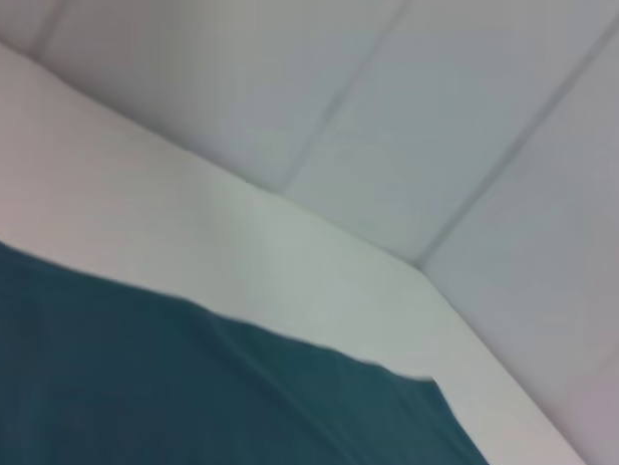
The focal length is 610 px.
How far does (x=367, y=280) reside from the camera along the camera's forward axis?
3.024 ft

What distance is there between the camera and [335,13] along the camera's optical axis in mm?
871

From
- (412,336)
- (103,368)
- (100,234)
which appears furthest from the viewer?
(412,336)

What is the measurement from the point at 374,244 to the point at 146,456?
0.826 metres

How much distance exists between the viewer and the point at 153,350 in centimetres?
43.0

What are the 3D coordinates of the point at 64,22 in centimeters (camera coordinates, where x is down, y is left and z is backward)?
(-25.5, 29.8, -74.9)

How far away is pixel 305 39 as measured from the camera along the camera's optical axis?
874mm

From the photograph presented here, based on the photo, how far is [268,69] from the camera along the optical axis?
87.7cm

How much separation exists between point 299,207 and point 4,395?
0.726 metres

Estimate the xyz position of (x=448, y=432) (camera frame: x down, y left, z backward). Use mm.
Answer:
(207, -144, -637)

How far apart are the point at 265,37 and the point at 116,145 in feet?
0.894

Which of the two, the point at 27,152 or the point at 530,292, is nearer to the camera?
the point at 27,152

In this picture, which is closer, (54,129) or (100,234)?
(100,234)

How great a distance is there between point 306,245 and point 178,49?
316 millimetres

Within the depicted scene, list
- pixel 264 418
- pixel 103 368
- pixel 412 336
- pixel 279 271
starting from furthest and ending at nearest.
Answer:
1. pixel 412 336
2. pixel 279 271
3. pixel 264 418
4. pixel 103 368

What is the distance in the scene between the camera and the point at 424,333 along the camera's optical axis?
0.886m

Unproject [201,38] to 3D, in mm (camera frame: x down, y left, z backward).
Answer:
(-258, 144, -818)

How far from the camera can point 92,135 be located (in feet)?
2.258

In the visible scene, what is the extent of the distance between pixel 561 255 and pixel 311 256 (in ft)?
1.476

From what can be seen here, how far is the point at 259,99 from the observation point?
896 mm

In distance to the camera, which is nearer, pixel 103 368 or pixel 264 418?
pixel 103 368

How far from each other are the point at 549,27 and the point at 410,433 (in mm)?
755

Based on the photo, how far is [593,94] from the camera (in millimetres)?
1067
